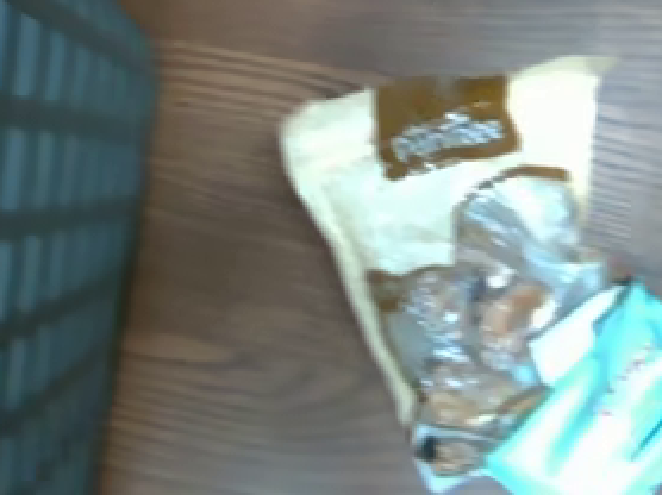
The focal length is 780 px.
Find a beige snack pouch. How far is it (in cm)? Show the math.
Position in the image: (434, 163)
Endpoints: (436, 80), (518, 425)
Size in pixels = sqrt((518 - 436)^2 + (425 - 80)^2) = 355 px
Real size ≈ 17.7 cm
Distance = focal length * real size / size in pixels = 780 * 17.7 / 355 = 38.9 cm
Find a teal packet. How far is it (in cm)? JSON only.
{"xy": [646, 393], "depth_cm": 37.0}
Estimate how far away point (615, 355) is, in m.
0.375
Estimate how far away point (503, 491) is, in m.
0.415
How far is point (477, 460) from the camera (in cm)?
39.9
